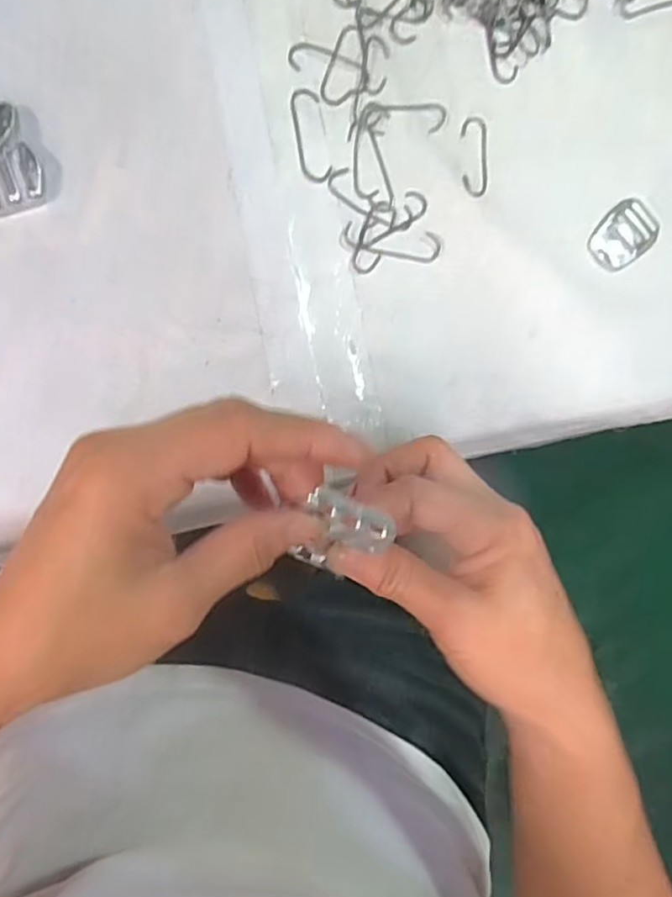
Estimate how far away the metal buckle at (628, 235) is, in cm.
37.3
